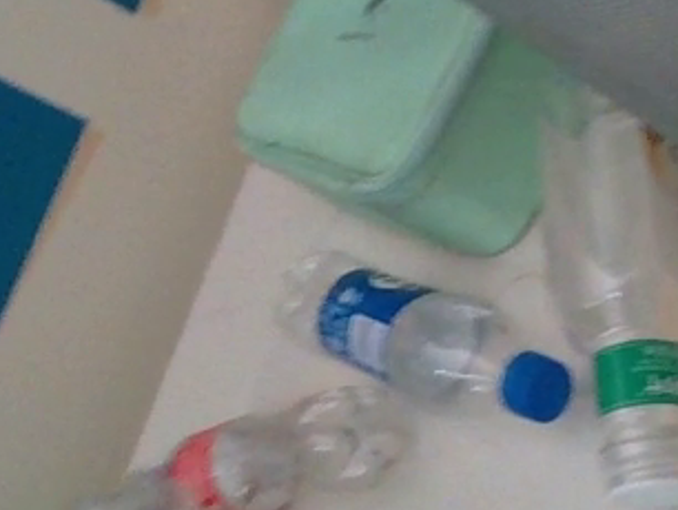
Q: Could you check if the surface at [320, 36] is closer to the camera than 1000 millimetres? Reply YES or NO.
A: YES
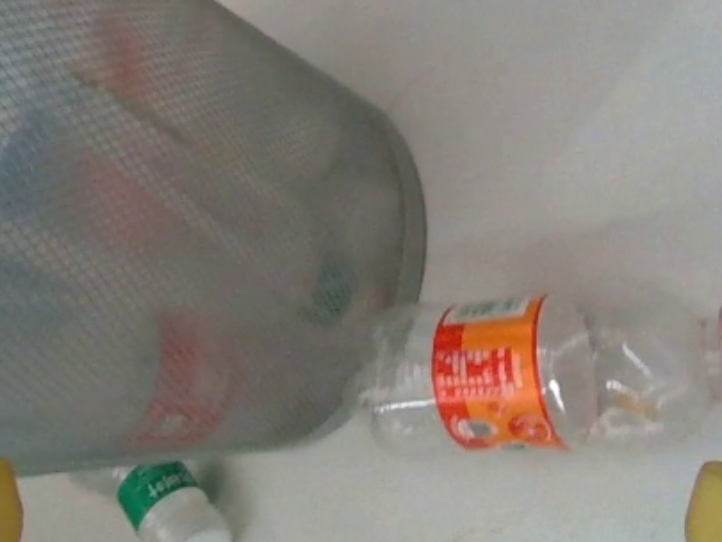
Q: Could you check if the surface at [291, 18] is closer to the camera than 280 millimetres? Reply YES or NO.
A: NO
